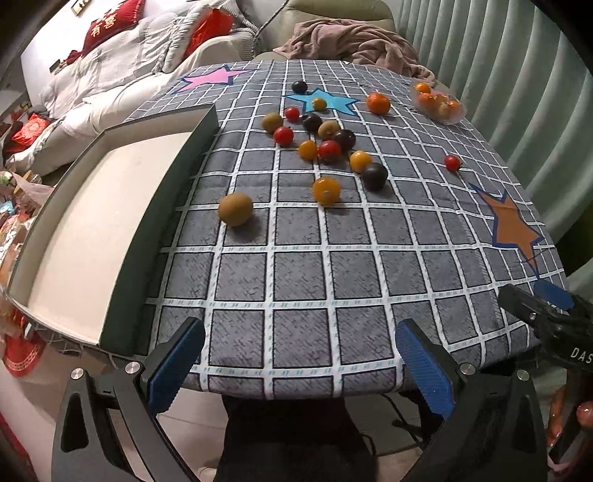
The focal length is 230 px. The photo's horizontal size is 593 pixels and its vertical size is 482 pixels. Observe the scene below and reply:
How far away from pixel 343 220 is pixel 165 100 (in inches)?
18.47

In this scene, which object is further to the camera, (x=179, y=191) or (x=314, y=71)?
(x=314, y=71)

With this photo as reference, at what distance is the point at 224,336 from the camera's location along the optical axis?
0.130 metres

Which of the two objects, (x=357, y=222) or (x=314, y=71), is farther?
(x=314, y=71)

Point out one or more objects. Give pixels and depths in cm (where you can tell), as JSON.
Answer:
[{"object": "checked tablecloth", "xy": [296, 282], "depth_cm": 15.2}, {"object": "large tray", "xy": [96, 230]}]

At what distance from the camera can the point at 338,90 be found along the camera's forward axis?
1.165 feet

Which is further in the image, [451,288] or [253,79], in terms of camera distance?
[253,79]

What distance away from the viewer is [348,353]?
126 millimetres

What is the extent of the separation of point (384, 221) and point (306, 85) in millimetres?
310

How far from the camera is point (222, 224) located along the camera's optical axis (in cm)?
17.5

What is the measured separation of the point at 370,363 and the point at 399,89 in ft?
1.942

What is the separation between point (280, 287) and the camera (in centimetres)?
15.0

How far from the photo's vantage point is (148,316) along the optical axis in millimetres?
131

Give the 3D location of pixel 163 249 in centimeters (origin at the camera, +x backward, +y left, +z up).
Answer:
(-16.0, 10.8, 0.3)

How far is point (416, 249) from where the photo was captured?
17.1 cm

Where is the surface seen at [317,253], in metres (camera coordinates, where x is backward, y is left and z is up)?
(-0.165, -0.013, 0.000)

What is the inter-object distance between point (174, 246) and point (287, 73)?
0.497m

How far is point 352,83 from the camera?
0.387m
